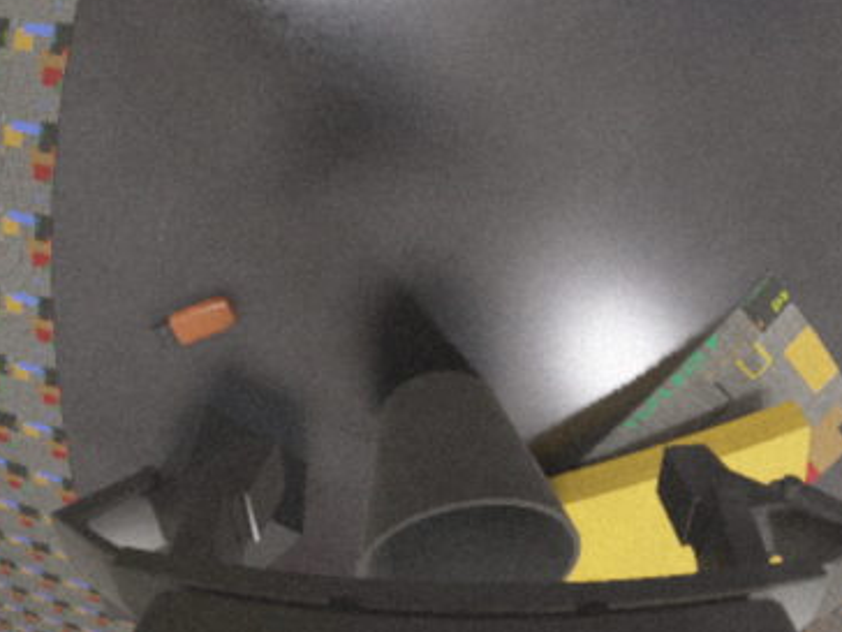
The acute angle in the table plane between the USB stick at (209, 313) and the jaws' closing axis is 16 deg.
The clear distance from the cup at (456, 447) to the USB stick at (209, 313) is 8 cm.
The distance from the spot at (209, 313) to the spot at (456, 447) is 12 cm.
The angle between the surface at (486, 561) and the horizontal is 81 deg.
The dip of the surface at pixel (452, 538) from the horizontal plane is 82 deg.
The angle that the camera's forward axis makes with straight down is 30 deg.
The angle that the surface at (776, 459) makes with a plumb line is 79 deg.
